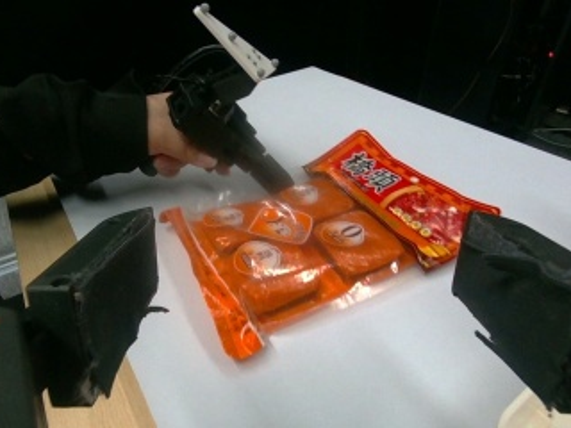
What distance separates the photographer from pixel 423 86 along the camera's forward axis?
154.3cm

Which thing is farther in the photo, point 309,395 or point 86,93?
point 86,93

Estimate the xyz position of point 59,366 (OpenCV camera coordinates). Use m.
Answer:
(-0.039, 0.026, 0.064)

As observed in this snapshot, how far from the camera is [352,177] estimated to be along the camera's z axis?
0.379 metres

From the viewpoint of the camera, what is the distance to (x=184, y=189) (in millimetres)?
417

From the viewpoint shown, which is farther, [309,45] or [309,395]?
[309,45]

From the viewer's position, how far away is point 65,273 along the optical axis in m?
0.064

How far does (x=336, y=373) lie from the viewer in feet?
0.819

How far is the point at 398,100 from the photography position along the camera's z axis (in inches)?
23.59

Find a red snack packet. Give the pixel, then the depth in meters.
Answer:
[402, 198], 0.348 meters

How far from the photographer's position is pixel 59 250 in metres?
0.347

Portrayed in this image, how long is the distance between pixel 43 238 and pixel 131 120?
146mm

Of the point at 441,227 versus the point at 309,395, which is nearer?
the point at 309,395

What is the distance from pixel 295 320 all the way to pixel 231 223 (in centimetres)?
10.5

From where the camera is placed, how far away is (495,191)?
408mm

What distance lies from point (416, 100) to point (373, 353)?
1.488 metres

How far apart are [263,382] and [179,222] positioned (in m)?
0.176

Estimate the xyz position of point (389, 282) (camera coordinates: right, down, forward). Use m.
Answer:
(0.082, 0.054, 0.310)
